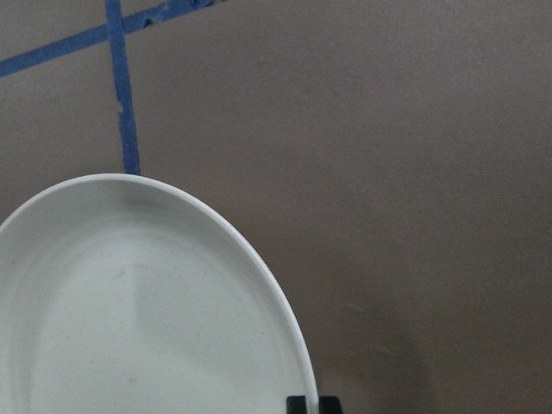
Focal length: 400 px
The z-distance from the camera to point column 529, row 210 is 6.3 inches.
The camera is separated from point column 358, row 169 by 7.1 inches.
When point column 101, row 234 and point column 380, row 276 are compared by camera distance, the farther is point column 101, row 234.
The scene depth at point column 184, row 372 is 7.7 inches.
Along the camera's viewing axis, point column 55, row 65 is 9.0 inches out.
Point column 160, row 137 sits 8.2 inches from the camera.
